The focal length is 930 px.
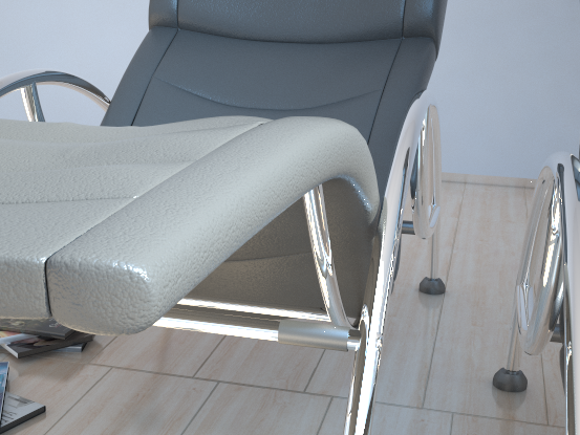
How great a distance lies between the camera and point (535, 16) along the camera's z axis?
390 centimetres

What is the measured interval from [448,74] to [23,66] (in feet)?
6.61

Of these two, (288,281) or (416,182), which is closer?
(288,281)

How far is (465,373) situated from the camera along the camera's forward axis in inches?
83.5

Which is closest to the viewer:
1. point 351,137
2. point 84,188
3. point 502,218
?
point 84,188

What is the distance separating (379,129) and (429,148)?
25 cm

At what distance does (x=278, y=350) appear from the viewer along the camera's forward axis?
7.24 feet

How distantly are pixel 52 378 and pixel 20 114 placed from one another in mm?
2772

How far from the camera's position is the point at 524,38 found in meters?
3.93

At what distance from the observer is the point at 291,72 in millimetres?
2162

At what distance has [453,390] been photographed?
2032 millimetres

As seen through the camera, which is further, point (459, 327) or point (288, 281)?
point (459, 327)

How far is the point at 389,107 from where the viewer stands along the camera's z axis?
1970mm

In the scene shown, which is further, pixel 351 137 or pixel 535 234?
pixel 535 234

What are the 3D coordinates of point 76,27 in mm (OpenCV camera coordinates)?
(-1008, -894, 4343)

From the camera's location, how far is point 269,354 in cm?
218

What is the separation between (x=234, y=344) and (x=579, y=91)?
7.60 feet

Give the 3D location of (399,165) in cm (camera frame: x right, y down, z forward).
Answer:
(16, -8, 135)

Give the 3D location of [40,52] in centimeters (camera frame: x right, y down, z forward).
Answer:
(-120, -79, 441)

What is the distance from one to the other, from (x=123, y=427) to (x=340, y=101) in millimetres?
835

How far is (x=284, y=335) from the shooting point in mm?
1175

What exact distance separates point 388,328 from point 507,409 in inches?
19.0

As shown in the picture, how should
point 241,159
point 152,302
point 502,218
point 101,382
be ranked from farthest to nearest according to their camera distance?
point 502,218 > point 101,382 > point 241,159 > point 152,302
